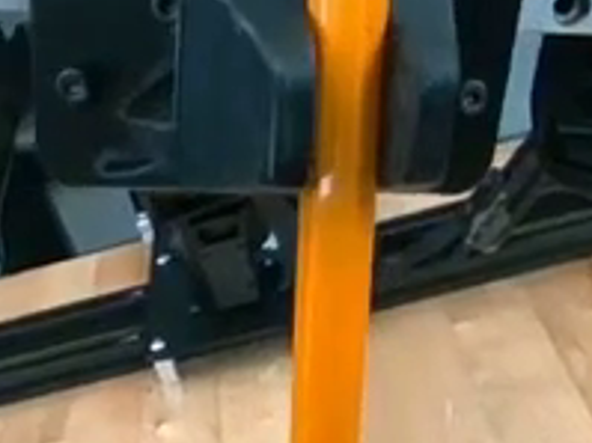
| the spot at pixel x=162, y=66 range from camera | 14.7 cm |
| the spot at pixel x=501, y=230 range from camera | 57.7 cm |
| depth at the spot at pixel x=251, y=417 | 53.0 cm |
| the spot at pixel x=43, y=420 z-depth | 57.5 cm |
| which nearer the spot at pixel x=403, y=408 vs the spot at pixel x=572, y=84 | The spot at pixel x=572, y=84 |
